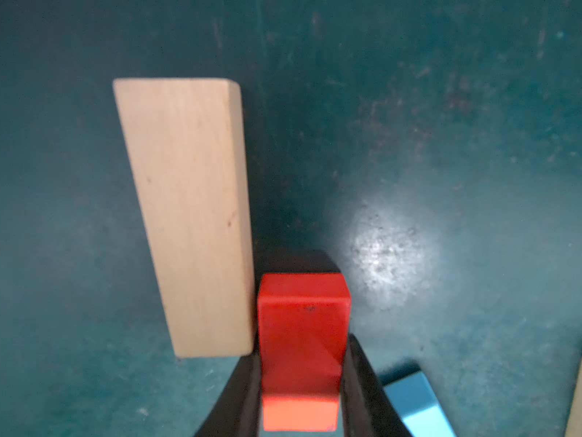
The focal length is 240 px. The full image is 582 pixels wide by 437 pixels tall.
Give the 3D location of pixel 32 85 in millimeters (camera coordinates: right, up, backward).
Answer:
(-66, 32, -65)

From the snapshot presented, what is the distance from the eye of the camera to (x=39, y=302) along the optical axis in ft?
0.289

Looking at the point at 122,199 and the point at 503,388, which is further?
the point at 503,388

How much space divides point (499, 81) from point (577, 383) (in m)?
0.125

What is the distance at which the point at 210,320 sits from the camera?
0.072 metres

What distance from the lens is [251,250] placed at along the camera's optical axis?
0.078 metres

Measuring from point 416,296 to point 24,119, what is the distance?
12.7cm

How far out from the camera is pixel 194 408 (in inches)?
4.17

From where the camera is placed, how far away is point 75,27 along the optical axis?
0.197ft

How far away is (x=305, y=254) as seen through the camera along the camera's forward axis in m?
0.080

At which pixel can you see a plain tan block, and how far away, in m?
(189, 215), 0.062 m

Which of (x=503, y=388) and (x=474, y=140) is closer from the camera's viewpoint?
(x=474, y=140)

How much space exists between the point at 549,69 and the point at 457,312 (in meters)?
0.074

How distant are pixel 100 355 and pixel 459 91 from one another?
146 mm

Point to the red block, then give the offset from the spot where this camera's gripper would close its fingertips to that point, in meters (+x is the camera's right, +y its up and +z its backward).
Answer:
(303, 332), offset (0.000, 0.016, 0.021)

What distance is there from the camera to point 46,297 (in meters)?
0.087

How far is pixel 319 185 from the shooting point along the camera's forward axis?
0.072 m

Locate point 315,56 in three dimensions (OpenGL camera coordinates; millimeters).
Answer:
(6, 38, -61)

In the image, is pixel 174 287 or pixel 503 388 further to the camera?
pixel 503 388
